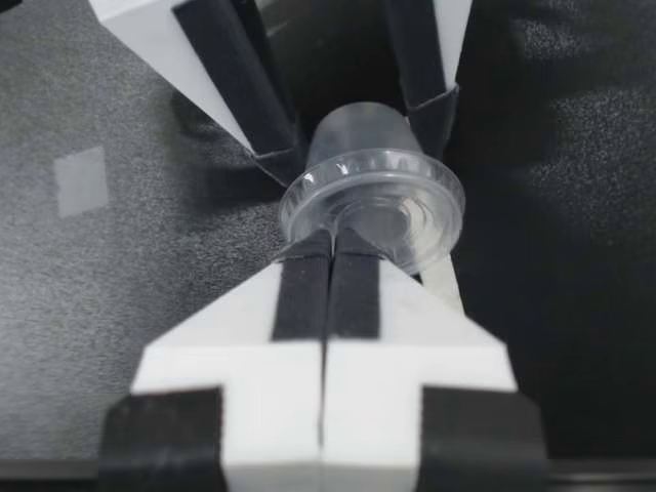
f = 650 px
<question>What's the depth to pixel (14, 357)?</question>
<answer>21.3 cm</answer>
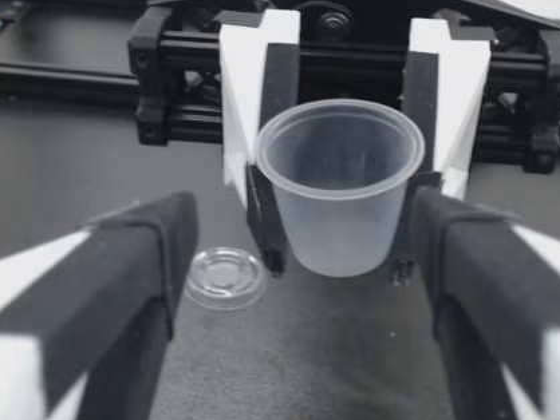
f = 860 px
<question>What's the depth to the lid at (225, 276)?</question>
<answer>48.8 cm</answer>
